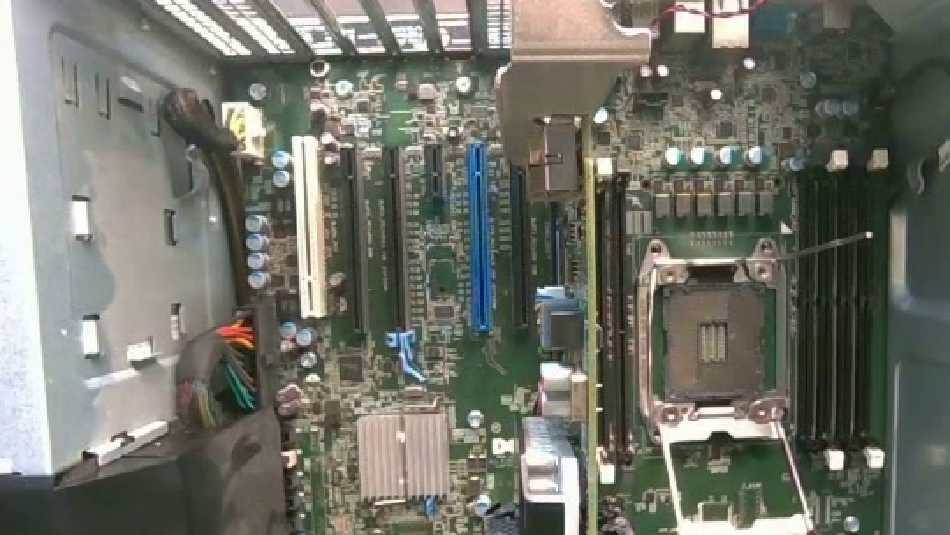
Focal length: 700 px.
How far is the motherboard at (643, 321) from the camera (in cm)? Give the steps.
Actual size ~ 30.6 cm
Opposite edges: (280, 359), (884, 297)
Size in pixels = sqrt((884 - 280)**2 + (359 - 297)**2) = 607 px
Distance from the camera = focal length * actual size / size in pixels = 700 * 30.6 / 607 = 35.3 cm
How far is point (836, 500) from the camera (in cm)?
36.2
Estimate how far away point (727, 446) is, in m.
0.357
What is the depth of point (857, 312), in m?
0.351
